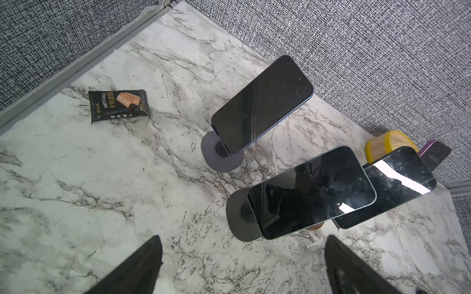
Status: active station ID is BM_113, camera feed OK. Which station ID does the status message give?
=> The station ID is BM_113.
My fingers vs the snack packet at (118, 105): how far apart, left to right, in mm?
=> 186 mm left
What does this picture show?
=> It shows several phone-like devices with dark screens, some on round stands, and a small dark packet on a marbled tabletop.
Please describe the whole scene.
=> A pale, marbled surface is bordered by grey, fabric-like panels. Phone-like devices with blank screens are propped up towards the right, with a yellow object behind them, and a small dark packet lies on the left. Two blurry dark shapes, probably the gripper's fingers, reach in from the bottom edge.
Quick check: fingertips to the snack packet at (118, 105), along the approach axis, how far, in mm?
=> ~189 mm
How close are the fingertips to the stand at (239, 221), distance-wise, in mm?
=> ~191 mm
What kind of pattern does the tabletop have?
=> White marble with grey veins
